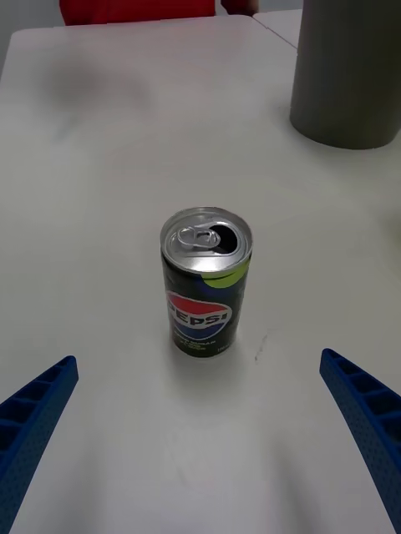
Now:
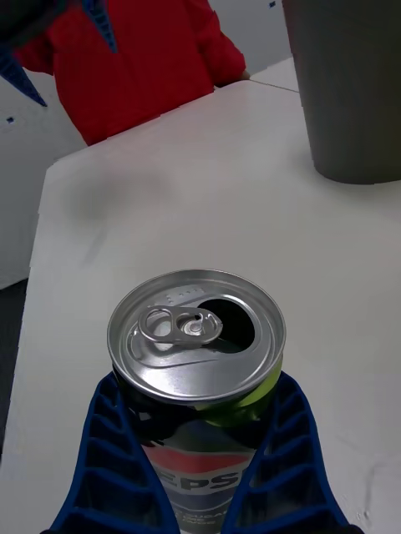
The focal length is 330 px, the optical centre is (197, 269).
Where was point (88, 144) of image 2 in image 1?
[66, 23]
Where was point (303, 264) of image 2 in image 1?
[257, 194]
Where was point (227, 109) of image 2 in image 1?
[225, 40]
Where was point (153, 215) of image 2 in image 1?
[129, 117]
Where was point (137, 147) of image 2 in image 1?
[124, 45]
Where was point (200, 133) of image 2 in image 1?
[193, 54]
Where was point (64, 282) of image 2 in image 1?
[27, 152]
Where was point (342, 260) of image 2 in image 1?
[289, 199]
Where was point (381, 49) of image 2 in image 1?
[379, 21]
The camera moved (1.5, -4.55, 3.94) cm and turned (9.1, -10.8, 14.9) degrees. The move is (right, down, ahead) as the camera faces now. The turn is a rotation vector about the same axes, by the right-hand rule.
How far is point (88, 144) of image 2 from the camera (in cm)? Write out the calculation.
In image 1: (66, 23)
Lens distortion: too large to triangulate
Depth by eye ≈ 91.6 cm
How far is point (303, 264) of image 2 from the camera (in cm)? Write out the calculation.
In image 1: (257, 194)
Lens distortion: small
With the camera's turn undone = (257, 194) rotated by (-9.1, 10.8, -14.9) degrees = (306, 224)
Shift in y = 224 - 264 = -40 px
Pixels from centre = 224 - 269 = -45 px
Depth = (focal length · move down - pixels from centre · move ahead) / shift = (330 · (-4.55) - (-45) · 3.94) / (-40) = (-1501.5 - (-177.3)) / (-40) = -1324.2 / (-40) = 33.1 cm
